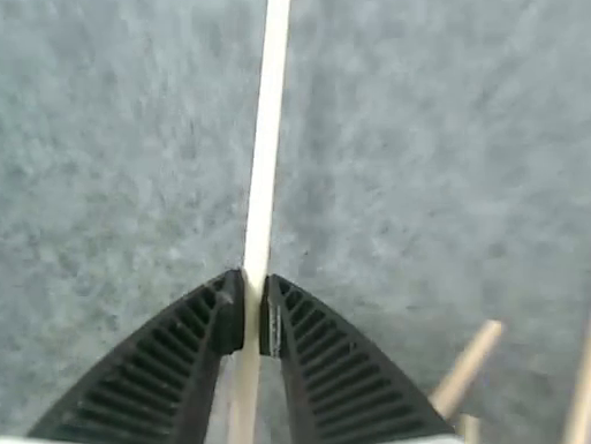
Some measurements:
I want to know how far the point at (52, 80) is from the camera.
156 mm.
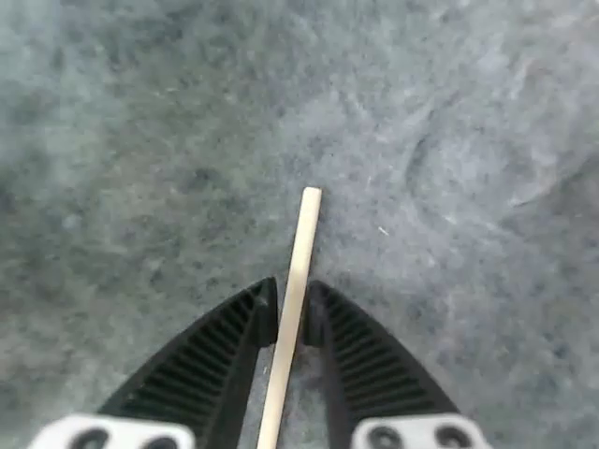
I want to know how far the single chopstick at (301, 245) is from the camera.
134 mm.
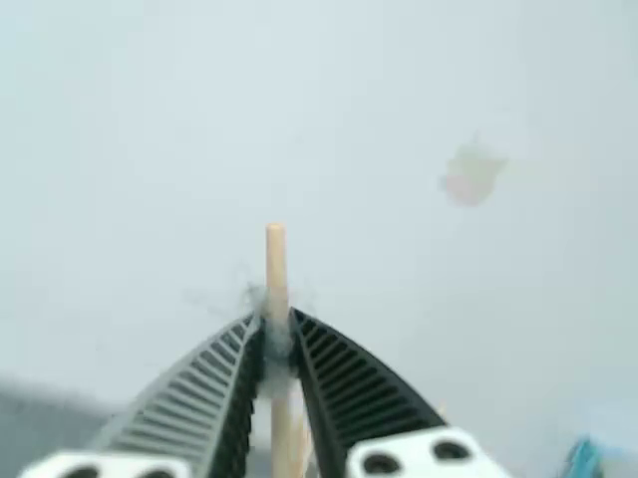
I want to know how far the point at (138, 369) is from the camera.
487 mm.
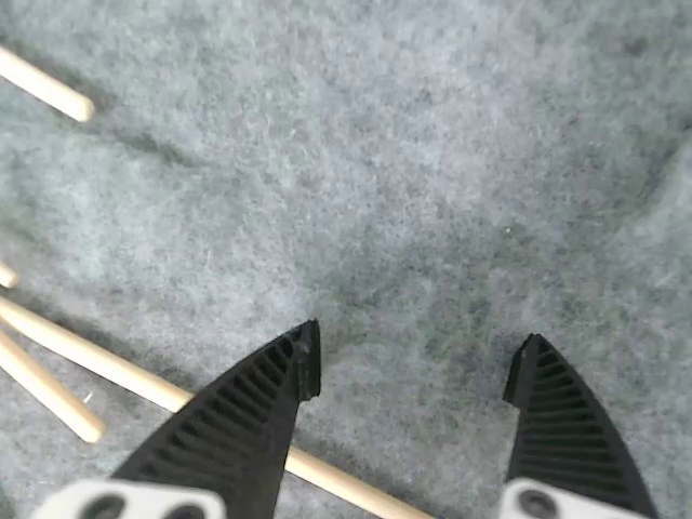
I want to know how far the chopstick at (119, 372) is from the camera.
124 mm.
